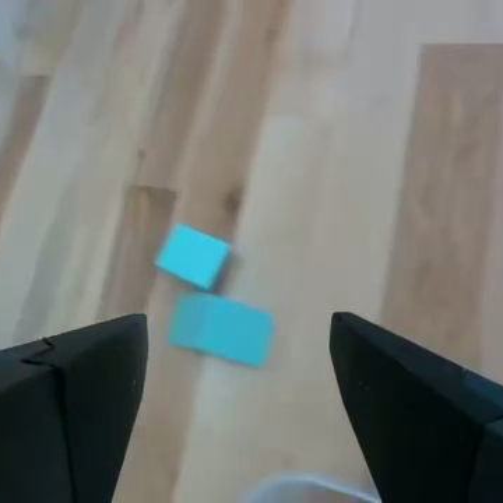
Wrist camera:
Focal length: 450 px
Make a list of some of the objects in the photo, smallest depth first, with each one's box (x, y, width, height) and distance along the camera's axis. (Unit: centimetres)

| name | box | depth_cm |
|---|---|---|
| turquoise cube | [170, 293, 104, 74] | 25.5 |
| turquoise cube | [156, 224, 75, 67] | 25.9 |

